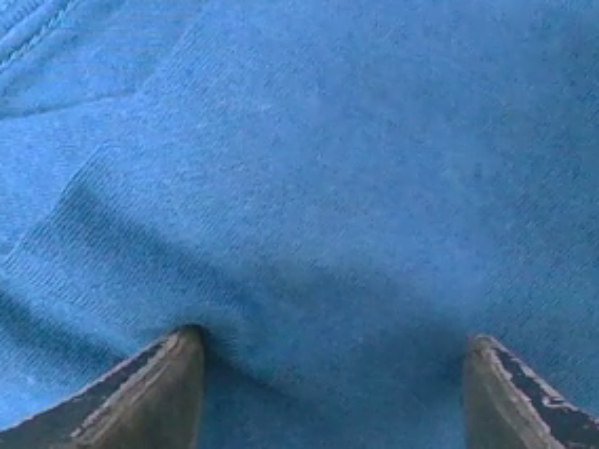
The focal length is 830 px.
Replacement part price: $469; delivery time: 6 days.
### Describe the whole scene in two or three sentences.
Blue fabric fills the view, with soft folds and shadows running across its left and lower parts. A stitched seam or hem shows in the upper left corner. Two dark, rough-textured gripper fingers reach in from the bottom left and bottom right corners.

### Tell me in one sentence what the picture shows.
The picture shows a close-up of creased blue fabric with the tips of two gripper fingers at the lower corners.

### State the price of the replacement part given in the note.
$469

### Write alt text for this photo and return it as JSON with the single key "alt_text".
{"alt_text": "Close-up of wrinkled blue fabric with two gripper fingers at the bottom corners"}

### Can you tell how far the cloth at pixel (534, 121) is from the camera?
The cloth at pixel (534, 121) lies at roughly 14.4 centimetres from the camera.

